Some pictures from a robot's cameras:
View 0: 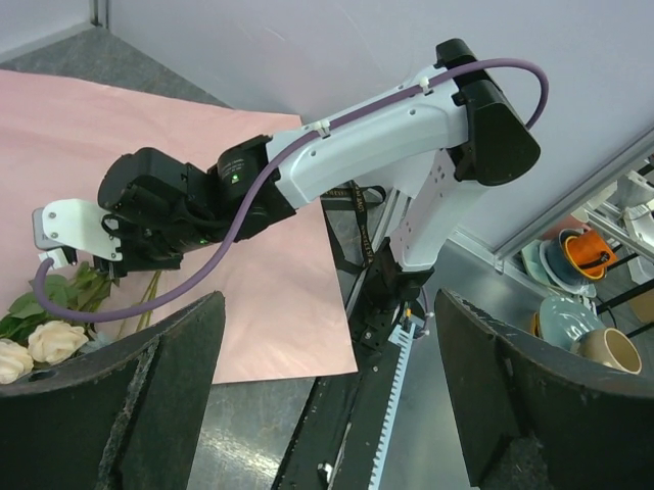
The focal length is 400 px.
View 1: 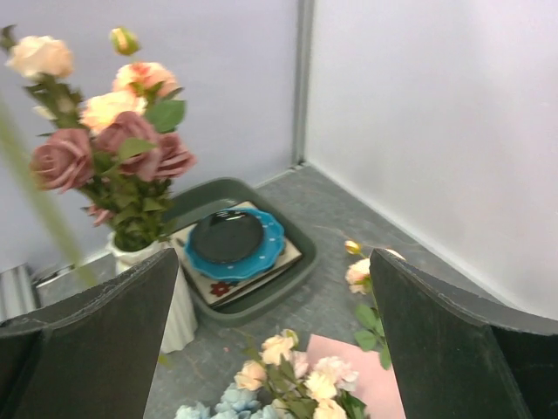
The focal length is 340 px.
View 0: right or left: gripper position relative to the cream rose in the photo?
right

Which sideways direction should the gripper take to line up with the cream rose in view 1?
left

